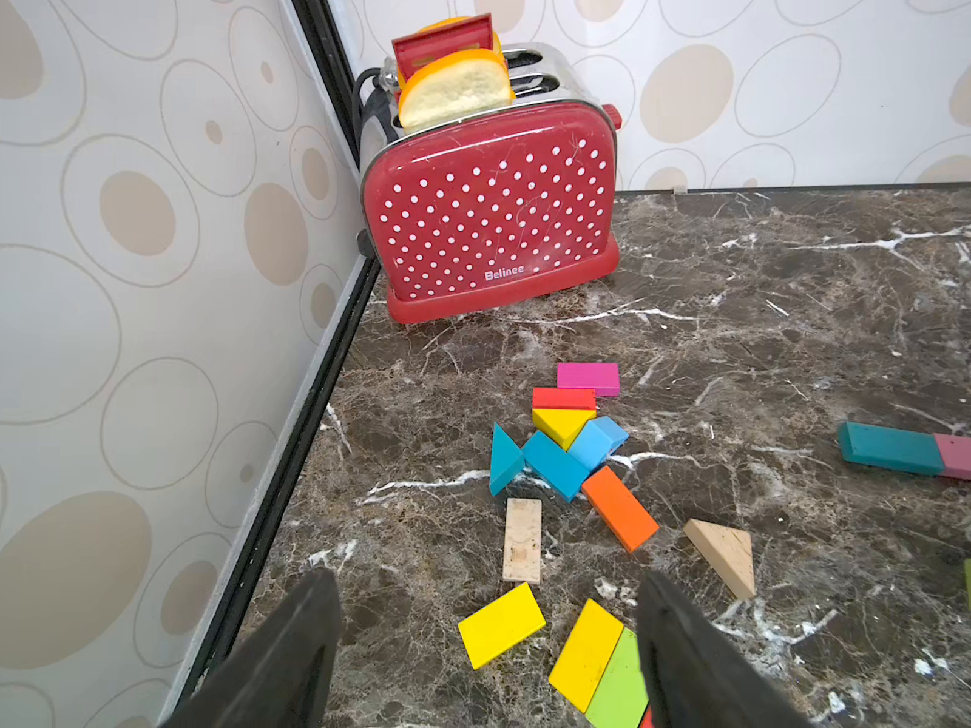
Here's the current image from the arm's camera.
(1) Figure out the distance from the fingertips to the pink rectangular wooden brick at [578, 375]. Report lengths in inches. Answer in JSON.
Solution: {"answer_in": 12.9}
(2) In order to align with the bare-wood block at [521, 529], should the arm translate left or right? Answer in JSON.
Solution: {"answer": "right"}
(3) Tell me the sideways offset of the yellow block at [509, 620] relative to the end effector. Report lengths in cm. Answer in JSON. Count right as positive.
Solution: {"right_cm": 2.0}
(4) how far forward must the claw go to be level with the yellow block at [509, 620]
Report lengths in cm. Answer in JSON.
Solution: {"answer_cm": 12.7}
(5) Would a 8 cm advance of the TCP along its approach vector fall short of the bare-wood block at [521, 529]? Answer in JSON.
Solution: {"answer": true}
